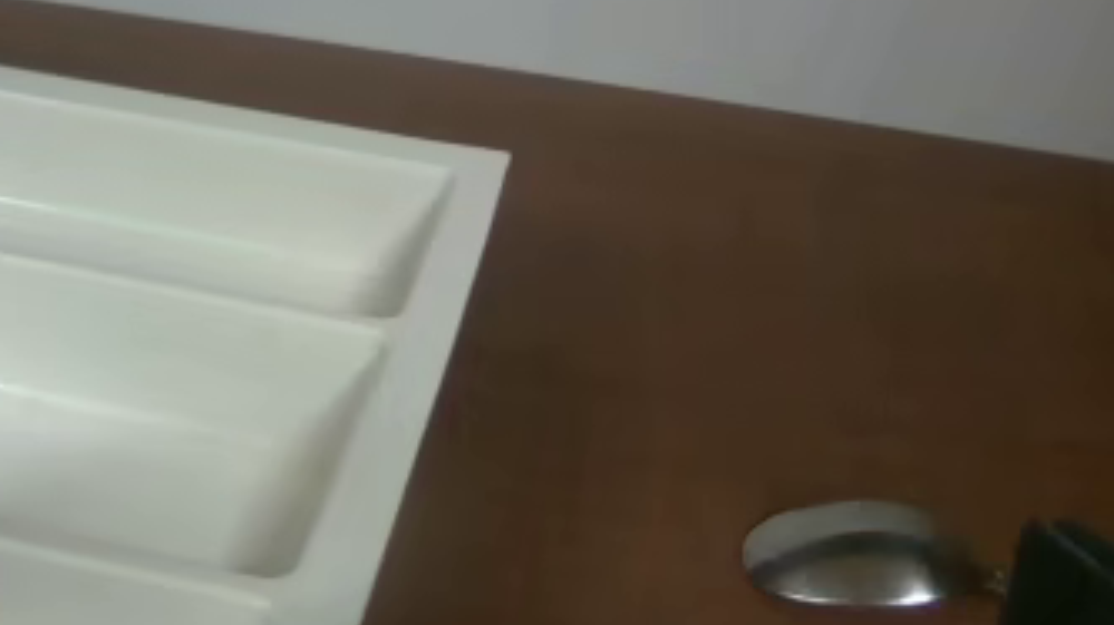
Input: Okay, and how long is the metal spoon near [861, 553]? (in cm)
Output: About 7.1 cm
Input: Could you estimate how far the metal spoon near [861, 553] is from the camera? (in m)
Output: About 0.328 m
